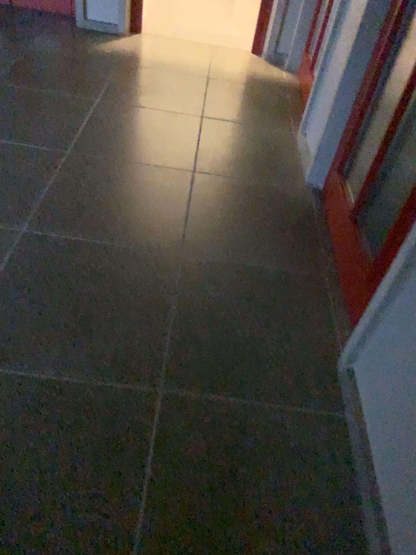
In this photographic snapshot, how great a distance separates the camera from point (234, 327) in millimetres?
1734

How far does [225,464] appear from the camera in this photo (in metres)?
1.34

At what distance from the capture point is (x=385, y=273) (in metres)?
1.49

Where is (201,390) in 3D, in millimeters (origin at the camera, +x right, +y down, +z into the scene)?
(-19, 389, 1508)

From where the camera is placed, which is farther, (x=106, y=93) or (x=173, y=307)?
(x=106, y=93)

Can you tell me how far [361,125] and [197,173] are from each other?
34.3 inches

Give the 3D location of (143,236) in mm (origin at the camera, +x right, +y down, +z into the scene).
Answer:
(-287, -158, 2051)

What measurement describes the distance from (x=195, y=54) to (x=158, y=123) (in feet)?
4.82

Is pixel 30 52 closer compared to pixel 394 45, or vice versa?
pixel 394 45

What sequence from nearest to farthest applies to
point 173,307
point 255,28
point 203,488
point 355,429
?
1. point 203,488
2. point 355,429
3. point 173,307
4. point 255,28

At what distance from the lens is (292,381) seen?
1.59 m

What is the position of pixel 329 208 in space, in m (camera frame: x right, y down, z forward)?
(0.59, -0.31, 2.21)

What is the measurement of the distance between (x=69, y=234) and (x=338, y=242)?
3.91 feet

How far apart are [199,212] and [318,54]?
4.34ft

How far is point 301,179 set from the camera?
8.58ft

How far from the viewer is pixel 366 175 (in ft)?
6.28

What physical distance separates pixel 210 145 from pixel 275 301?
1292mm

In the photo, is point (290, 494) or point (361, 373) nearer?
point (290, 494)

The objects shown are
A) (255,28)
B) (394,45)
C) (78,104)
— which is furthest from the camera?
(255,28)

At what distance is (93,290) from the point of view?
1761 mm

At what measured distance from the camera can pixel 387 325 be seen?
1.37 metres

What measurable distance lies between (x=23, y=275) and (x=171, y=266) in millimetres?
579

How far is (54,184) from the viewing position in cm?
226
